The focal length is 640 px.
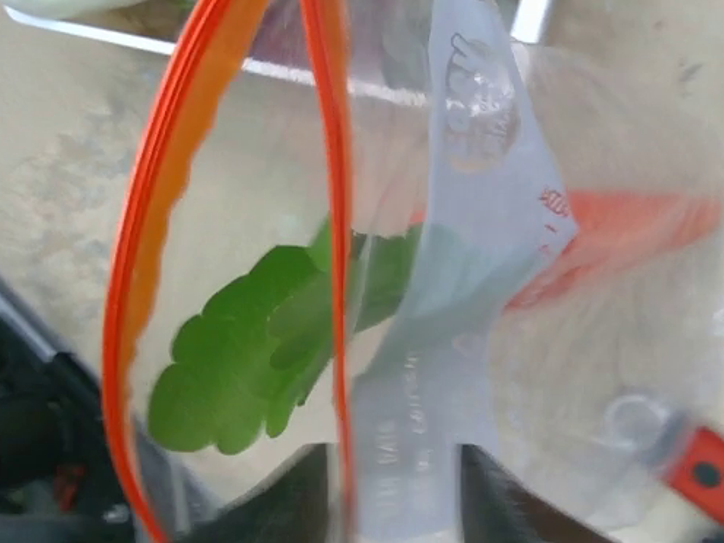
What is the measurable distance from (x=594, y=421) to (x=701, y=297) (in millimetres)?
83

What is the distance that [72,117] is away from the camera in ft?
1.516

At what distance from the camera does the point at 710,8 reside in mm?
295

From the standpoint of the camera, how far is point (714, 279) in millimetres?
298

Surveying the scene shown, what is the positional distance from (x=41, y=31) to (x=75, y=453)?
0.301 metres

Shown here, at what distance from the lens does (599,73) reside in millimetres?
317

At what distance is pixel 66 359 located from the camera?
47.3 centimetres

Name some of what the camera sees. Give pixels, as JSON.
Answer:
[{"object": "zipper", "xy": [187, 110]}, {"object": "orange carrot", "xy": [621, 225]}]

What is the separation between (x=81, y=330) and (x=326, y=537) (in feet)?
1.297

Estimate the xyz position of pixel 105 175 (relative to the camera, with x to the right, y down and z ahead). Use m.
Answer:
(-0.176, -0.066, 0.452)

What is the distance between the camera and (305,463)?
0.123m

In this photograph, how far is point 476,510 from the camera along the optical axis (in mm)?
108

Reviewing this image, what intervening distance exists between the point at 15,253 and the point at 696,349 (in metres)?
0.470

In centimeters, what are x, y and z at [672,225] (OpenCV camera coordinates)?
(15.4, -2.3, 30.5)

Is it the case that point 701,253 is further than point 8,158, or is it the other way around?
point 8,158

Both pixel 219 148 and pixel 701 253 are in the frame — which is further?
pixel 219 148

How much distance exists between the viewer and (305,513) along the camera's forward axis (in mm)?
105

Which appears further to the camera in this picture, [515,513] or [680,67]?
[680,67]
